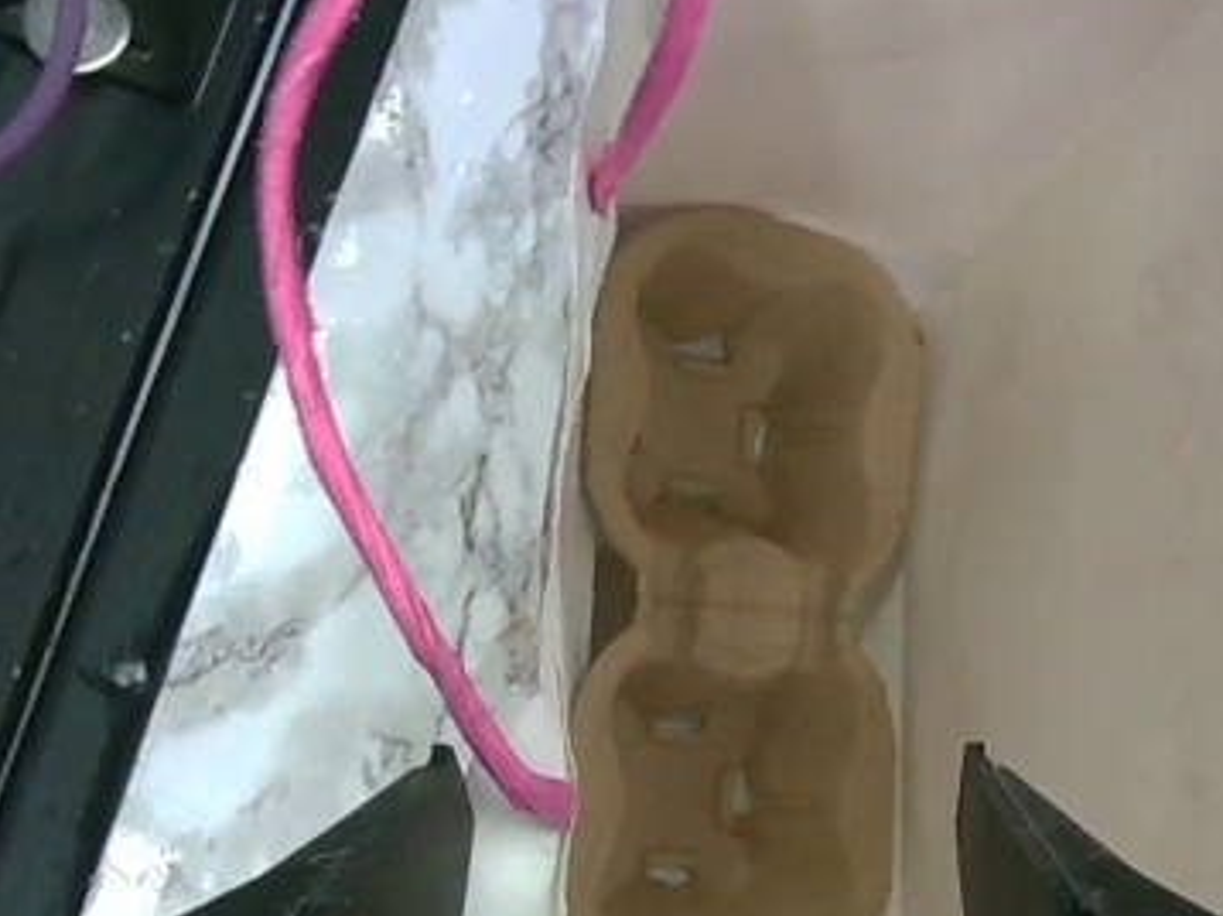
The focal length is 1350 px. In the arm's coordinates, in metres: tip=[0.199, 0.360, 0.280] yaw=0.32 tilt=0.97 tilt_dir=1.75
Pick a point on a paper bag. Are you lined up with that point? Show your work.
Paper bag: at (1033, 46)
Going straight down, the gripper lands at: (582, 766)
Gap right in the image ≈ 0.084 m
Gap up in the image ≈ 0.147 m
Image right, in the arm's axes = (cos(yaw), sin(yaw)) = (cos(0.32), sin(0.32)) = (0.949, 0.315)
Image up, in the arm's axes = (-sin(yaw), cos(yaw)) = (-0.315, 0.949)
Move = gap right * image right + gap up * image up = 0.084 * (0.949, 0.315) + 0.147 * (-0.315, 0.949) = (0.033, 0.166) m
Goal = tip + move = (0.199, 0.360) + (0.033, 0.166) = (0.232, 0.526) m
Distance to move = sqrt(0.033^2 + 0.166^2) = 0.169 m
Lined up (within 0.02 m)? 0.169 >= 0.02, so no
